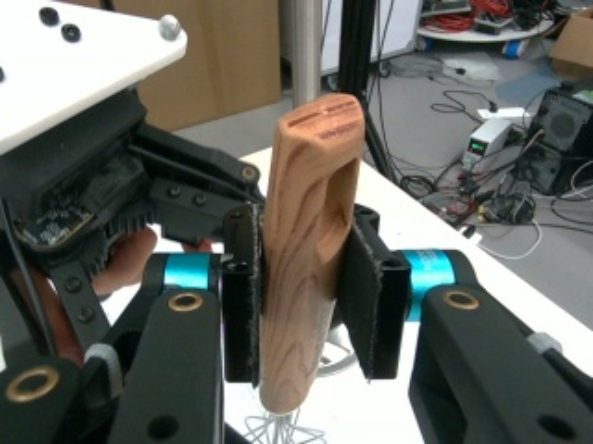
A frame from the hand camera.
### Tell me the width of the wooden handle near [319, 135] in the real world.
16 millimeters

